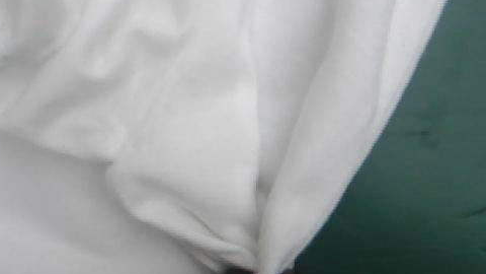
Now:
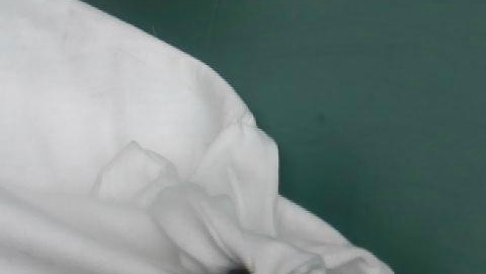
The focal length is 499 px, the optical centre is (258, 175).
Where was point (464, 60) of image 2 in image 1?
out of view
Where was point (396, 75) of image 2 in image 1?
out of view
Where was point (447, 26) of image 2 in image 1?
out of view
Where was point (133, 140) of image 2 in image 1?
out of view
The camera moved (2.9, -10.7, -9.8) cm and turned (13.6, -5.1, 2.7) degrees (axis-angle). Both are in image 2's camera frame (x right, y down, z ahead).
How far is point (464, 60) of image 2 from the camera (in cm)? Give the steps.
Match in image 1: out of view, so can't triangulate
Estimated depth ~ 19.2 cm
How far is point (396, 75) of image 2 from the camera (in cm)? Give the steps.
Match in image 1: out of view, so can't triangulate
Estimated depth ~ 19.5 cm
